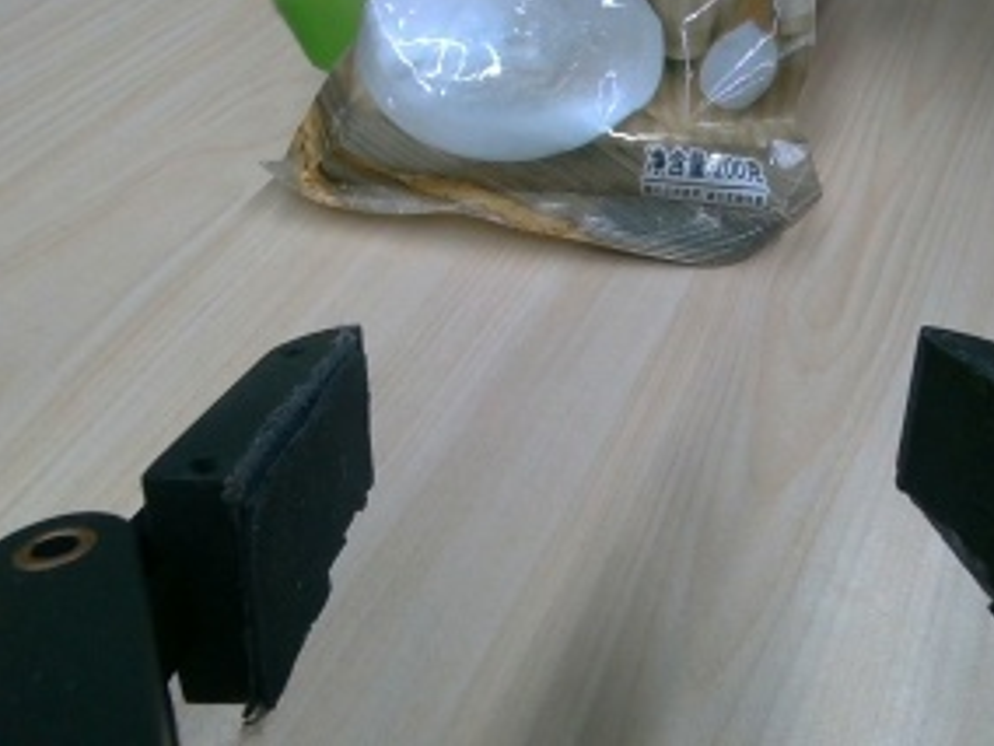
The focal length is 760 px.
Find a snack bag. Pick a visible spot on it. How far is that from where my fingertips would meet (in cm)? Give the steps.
Where the fingertips would meet: pixel (635, 376), depth ≈ 11.4 cm
Snack bag: pixel (558, 99), depth ≈ 19.9 cm
Forward = object depth - fingertip depth = 19.9 - 11.4 = 8.5 cm
Right of the fingertips ≈ -1.3 cm
Down from the fingertips ≈ -6.7 cm
Total distance = √(forward² + right² + down²) = √(8.5² + (-1.3)² + (-6.7)²) = 10.9 cm
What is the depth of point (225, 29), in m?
0.261
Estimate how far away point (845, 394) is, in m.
0.187
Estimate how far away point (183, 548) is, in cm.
6.8
